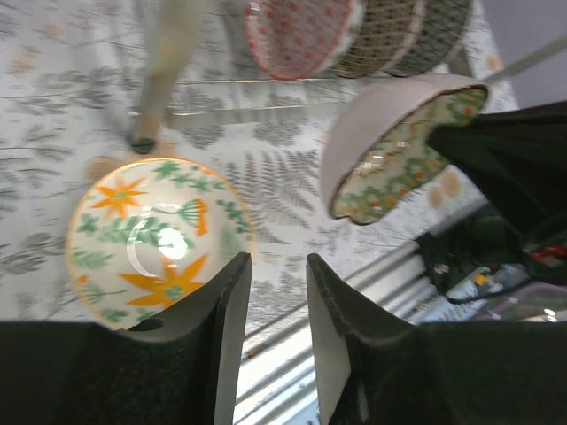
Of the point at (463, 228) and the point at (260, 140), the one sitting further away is the point at (463, 228).
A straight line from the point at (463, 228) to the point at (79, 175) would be 450 millimeters long.
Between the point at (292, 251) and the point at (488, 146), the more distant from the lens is the point at (292, 251).
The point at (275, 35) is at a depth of 326 millimeters.
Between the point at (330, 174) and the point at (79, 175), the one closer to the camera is the point at (330, 174).
